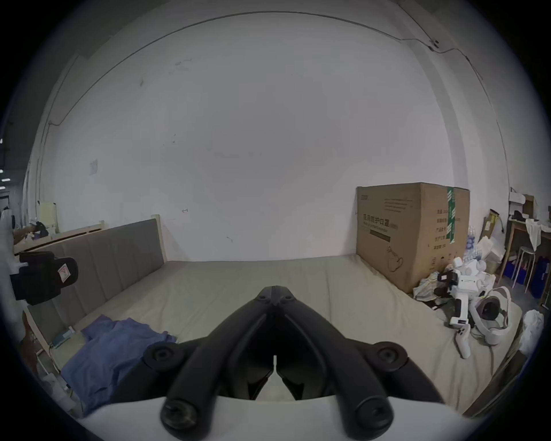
Q1. Compute the depth of the spot at pixel (251, 92) in camera coordinates.
A) 37.3in B) 70.6in C) 19.7in
A1. A

Q2. Which one is deeper in the image, the spot at pixel (403, 282) or the spot at pixel (295, 176)?
A) the spot at pixel (403, 282) B) the spot at pixel (295, 176)
A2. B

Q3. Now find how far the spot at pixel (147, 267) is from the spot at pixel (141, 207).
A) 44.4in B) 21.1in C) 10.0in D) 4.7in
A3. B

